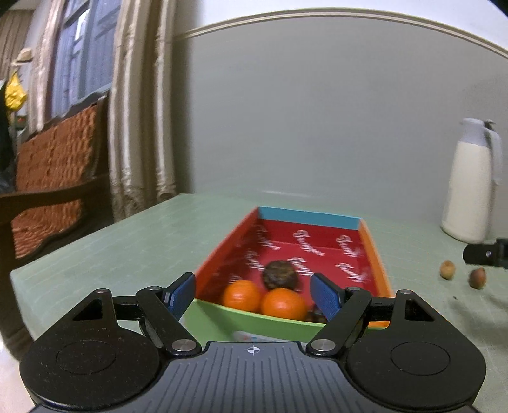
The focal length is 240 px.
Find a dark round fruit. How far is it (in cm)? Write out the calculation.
Position in the image: (279, 274)
Edges: (262, 274), (297, 275)
Size in pixels = √((297 − 262)² + (275 − 274)²) = 35 px
True size ≈ 4.0 cm
Depth = focal length × true size ÷ size in pixels = 240 × 4.0 ÷ 35 = 27.4 cm
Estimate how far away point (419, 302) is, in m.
0.077
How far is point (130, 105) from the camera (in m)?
0.568
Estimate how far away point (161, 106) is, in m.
0.611
